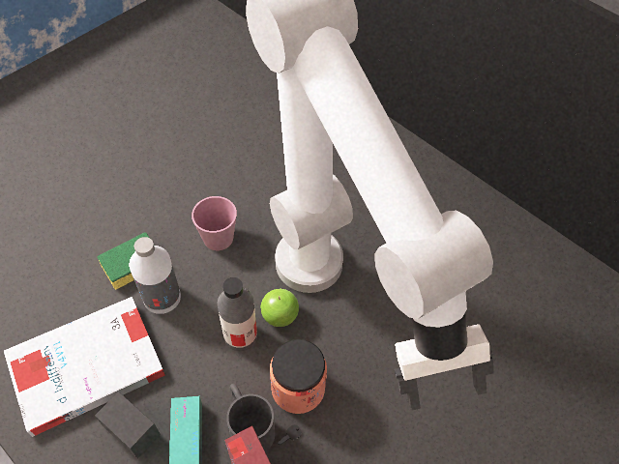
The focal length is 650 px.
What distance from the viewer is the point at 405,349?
0.860 meters

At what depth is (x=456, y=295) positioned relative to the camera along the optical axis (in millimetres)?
770

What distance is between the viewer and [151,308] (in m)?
1.141

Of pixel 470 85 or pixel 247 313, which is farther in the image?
pixel 470 85

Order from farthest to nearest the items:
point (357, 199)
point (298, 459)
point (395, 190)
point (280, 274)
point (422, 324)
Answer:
point (357, 199) > point (280, 274) > point (298, 459) > point (422, 324) > point (395, 190)

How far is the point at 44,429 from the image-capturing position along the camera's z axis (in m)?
1.028

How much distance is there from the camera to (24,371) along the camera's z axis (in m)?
1.060

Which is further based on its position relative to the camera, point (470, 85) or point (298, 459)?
point (470, 85)

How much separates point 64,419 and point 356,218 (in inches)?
24.85

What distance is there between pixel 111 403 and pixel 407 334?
50.5 cm

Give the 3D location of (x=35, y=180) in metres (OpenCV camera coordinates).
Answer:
(-0.557, -0.105, 1.316)

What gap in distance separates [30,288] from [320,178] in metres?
0.591

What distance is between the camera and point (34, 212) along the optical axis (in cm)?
127.1

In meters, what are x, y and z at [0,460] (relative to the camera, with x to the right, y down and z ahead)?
(-0.832, 0.616, 1.744)

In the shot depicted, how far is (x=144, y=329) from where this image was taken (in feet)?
3.631

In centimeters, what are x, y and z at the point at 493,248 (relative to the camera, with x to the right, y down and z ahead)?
(35.4, 3.2, 124.4)

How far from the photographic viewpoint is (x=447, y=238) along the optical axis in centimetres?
74.7

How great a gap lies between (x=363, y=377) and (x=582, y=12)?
2.179 feet

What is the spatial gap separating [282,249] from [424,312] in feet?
1.601

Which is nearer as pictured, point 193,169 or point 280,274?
point 280,274

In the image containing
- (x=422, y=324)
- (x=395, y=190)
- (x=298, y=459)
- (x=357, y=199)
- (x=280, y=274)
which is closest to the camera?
(x=395, y=190)

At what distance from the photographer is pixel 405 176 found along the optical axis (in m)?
0.755

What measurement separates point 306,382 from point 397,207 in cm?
35.6
